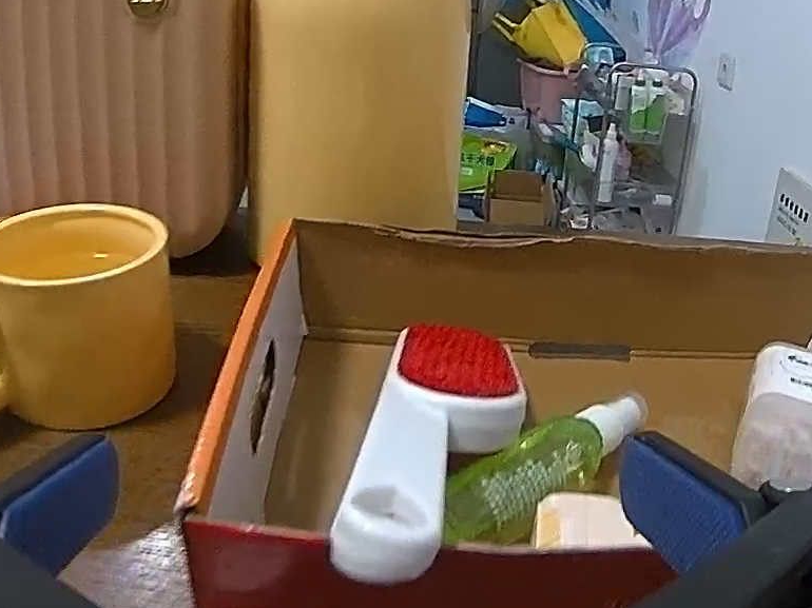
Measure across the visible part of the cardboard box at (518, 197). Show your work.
True size ~ 19.1 cm
Edges: (488, 197), (554, 199)
Apparent size = sqrt((554 - 488)**2 + (199 - 197)**2) = 66 px
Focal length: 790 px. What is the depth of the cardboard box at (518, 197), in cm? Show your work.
Distance from the camera = focal length * true size / apparent size = 790 * 19.1 / 66 = 228.6 cm
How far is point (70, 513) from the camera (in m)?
0.12
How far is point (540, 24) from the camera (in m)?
2.56
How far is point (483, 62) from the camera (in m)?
3.08
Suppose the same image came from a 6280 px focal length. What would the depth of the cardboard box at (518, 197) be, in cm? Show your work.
Distance from the camera = focal length * true size / apparent size = 6280 * 19.1 / 66 = 1817.4 cm
